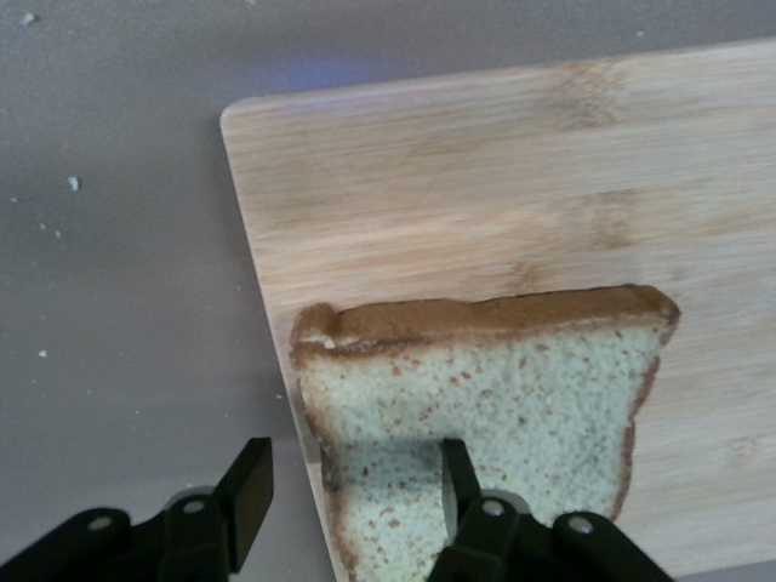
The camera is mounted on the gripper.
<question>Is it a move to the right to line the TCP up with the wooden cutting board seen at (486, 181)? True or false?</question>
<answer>true</answer>
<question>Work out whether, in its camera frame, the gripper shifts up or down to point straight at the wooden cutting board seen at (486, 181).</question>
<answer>up</answer>
